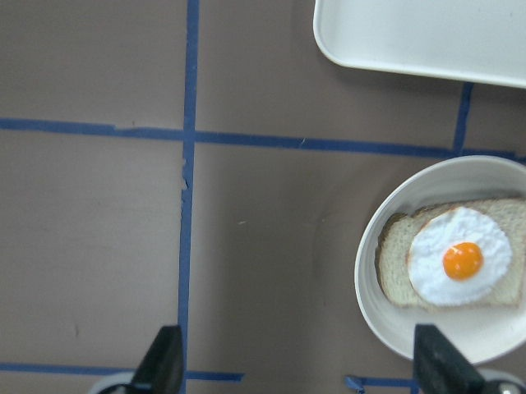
Query: Give the fingertip-relative position of the bread, gripper frame.
Result: right by 0.199 m / up by 0.026 m / forward by 0.181 m
Query: I need to line up with the plate at pixel (485, 334). How far sideways?
Result: right by 0.199 m
Query: Give the lateral move that would center the gripper on the egg slice.
Result: right by 0.154 m
